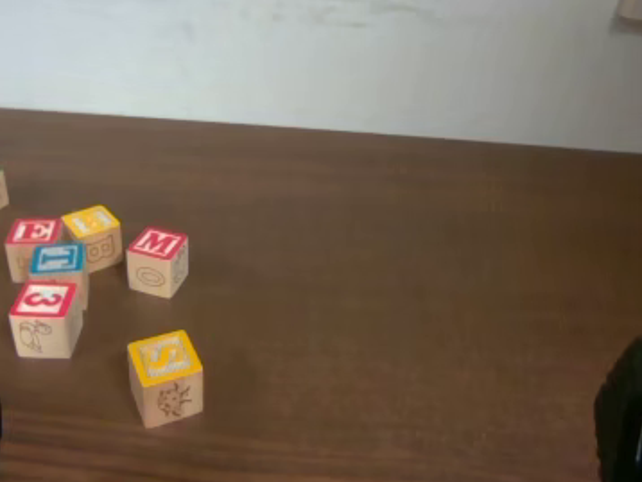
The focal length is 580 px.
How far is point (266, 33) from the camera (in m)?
0.587
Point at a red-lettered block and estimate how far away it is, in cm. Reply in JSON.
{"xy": [34, 232], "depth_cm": 37.7}
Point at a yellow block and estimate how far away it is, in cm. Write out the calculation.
Position in the image: (162, 355)
Edge pixels: (135, 366), (193, 349)
Span in the image = √((193 - 135)² + (366 - 349)²) = 60 px
Real span ≈ 3.0 cm
Depth = focal length × real span / span in the image = 580 × 3.0 / 60 = 29.0 cm
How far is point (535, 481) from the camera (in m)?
0.277
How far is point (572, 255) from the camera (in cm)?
44.9
